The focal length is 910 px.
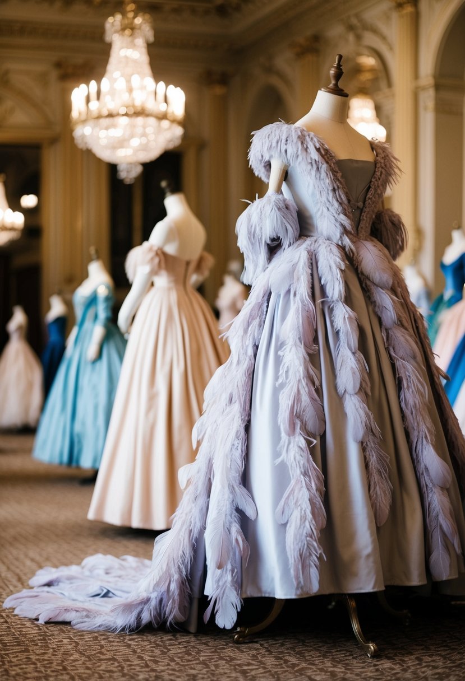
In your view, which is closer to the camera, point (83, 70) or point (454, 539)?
point (454, 539)

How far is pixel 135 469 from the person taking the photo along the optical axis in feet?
13.1

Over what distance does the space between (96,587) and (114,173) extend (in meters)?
8.75

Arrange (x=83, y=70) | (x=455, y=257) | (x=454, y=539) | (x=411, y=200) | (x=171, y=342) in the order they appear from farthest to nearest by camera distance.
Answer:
(x=83, y=70) > (x=411, y=200) > (x=455, y=257) > (x=171, y=342) > (x=454, y=539)

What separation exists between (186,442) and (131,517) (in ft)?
1.33

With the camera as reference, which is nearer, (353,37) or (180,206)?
(180,206)

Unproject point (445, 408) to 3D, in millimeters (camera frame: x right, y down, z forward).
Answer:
(624, 200, 2668)

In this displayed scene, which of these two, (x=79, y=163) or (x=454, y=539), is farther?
(x=79, y=163)

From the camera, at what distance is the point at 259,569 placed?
2385 mm

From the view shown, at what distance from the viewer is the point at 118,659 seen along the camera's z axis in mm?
2379

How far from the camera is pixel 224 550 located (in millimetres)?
2363

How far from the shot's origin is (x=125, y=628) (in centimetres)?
262

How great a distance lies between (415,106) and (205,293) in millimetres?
4082

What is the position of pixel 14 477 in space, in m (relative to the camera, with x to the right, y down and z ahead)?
(-1.43, 0.90, 5.99)

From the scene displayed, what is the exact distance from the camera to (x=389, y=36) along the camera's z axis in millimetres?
8406

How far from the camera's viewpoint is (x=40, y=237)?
11070 mm

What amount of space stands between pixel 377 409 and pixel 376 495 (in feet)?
0.83

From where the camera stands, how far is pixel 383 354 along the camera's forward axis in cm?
255

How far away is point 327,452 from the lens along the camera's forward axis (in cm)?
241

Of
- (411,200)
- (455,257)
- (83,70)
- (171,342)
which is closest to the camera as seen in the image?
(171,342)

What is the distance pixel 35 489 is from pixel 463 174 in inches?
189

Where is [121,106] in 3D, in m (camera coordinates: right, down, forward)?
(-0.81, -1.72, 6.66)

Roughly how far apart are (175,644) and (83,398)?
3346 millimetres
